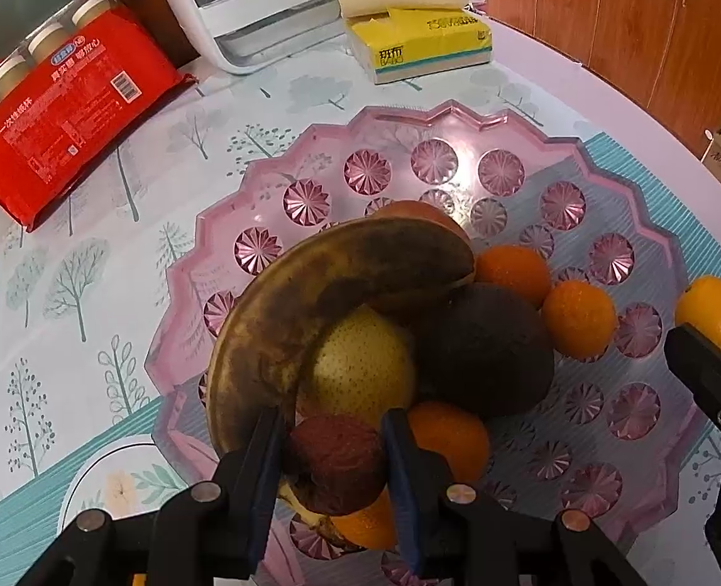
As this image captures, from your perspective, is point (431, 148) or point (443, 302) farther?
point (431, 148)

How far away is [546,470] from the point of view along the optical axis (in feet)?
0.511

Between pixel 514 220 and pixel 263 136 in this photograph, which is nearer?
pixel 514 220

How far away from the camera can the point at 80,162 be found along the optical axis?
14.24 inches

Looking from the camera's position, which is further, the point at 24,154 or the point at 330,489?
the point at 24,154

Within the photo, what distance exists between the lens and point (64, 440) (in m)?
0.225

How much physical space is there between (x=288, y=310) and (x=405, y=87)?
31.4cm

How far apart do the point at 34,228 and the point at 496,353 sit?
0.536m

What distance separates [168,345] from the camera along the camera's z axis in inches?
6.74

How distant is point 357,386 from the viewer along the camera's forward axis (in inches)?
5.76

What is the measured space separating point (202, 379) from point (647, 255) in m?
0.241

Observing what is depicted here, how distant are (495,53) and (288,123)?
0.254 meters

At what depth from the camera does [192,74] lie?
0.456m

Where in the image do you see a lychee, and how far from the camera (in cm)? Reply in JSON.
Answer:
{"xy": [337, 463], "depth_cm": 9.4}

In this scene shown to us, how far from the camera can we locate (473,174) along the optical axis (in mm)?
230

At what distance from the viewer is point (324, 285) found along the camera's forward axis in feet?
0.430

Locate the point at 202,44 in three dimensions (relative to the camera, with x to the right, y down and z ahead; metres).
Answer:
(-0.184, -0.312, 0.376)

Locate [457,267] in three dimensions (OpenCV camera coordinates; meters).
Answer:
(0.040, -0.011, 0.157)
